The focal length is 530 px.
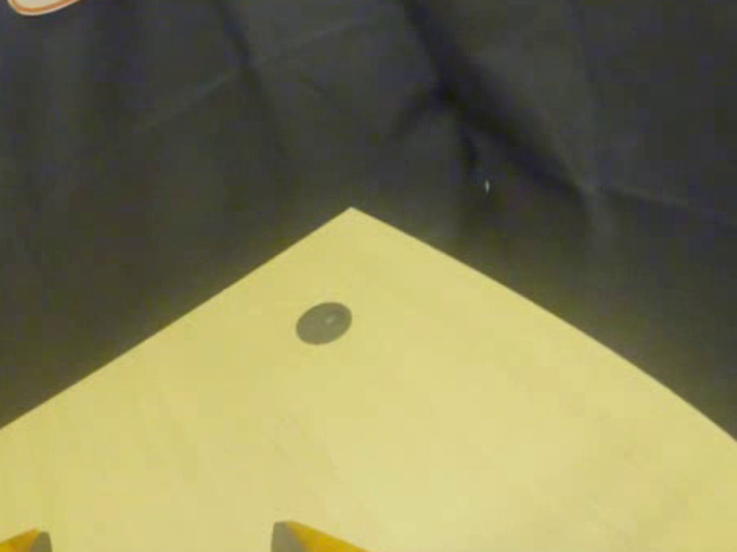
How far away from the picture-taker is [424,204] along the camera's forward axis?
2.507 feet

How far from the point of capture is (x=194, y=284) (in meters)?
0.613

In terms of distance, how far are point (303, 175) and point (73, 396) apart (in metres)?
0.407

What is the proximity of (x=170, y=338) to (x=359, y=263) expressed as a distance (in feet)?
0.728

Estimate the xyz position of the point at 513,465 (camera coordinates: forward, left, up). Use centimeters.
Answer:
(33.3, -10.8, -13.2)

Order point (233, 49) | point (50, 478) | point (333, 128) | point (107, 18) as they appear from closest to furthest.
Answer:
point (50, 478)
point (107, 18)
point (233, 49)
point (333, 128)

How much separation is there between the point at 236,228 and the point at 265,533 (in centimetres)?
41.6

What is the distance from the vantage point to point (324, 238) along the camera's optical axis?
628 millimetres

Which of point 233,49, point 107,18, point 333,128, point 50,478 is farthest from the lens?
point 333,128

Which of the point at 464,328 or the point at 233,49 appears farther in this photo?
the point at 233,49

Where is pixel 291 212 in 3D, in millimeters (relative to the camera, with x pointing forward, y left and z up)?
(666, 93, 91)

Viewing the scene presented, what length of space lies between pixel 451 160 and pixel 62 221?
1.734ft

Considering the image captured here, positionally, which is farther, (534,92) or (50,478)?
(534,92)

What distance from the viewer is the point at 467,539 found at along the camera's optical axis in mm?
294

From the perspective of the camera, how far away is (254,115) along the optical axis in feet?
1.965

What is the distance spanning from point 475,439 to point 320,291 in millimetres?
252

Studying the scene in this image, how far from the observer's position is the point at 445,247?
2.637 ft

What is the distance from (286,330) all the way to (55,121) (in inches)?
13.44

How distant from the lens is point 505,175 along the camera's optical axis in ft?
2.328

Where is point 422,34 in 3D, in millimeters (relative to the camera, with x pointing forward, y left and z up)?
(656, -108, 359)

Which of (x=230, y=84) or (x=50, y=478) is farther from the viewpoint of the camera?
(x=230, y=84)

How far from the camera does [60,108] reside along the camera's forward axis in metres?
0.467

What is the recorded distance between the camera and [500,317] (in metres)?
0.453
